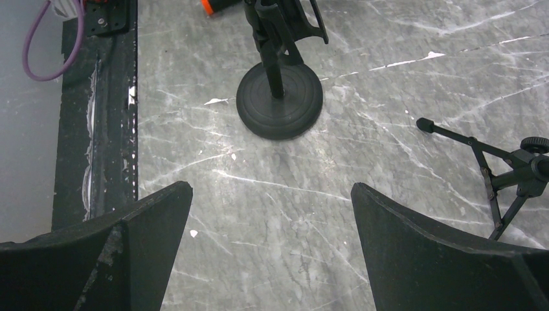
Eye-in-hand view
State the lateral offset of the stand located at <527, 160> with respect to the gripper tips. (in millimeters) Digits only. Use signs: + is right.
220
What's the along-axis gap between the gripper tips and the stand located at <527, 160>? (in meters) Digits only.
0.070
